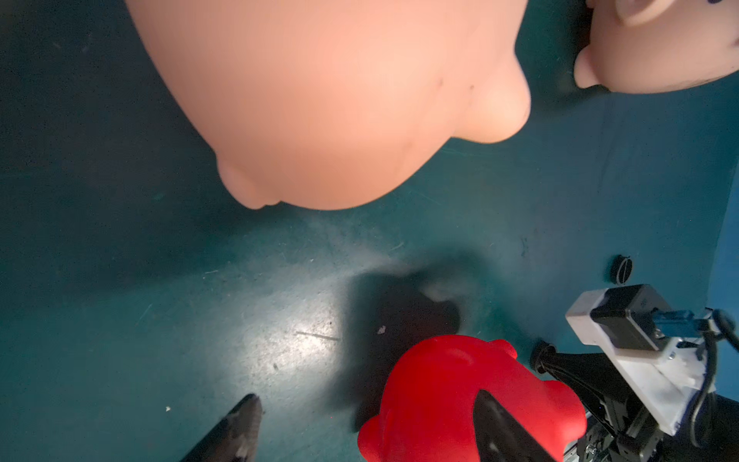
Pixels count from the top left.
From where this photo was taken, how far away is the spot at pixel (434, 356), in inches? 6.3
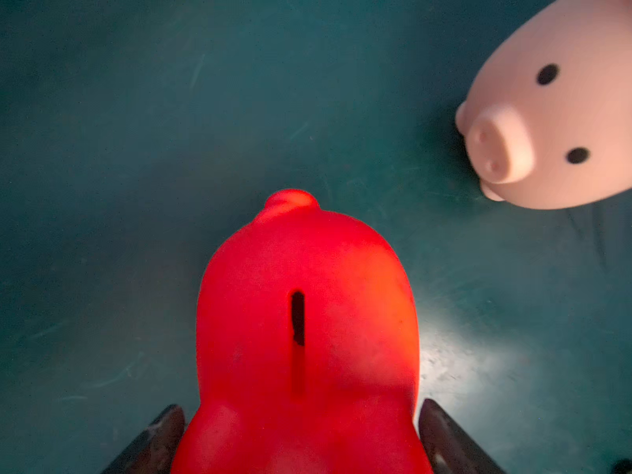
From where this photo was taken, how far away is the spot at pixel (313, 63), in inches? 7.4
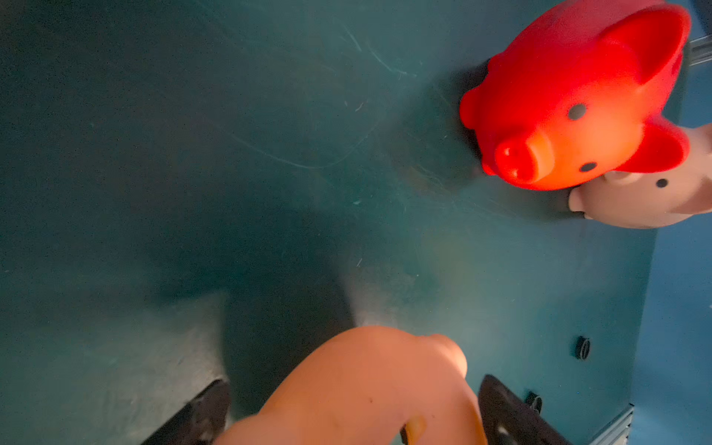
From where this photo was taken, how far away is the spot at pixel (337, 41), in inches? 5.8
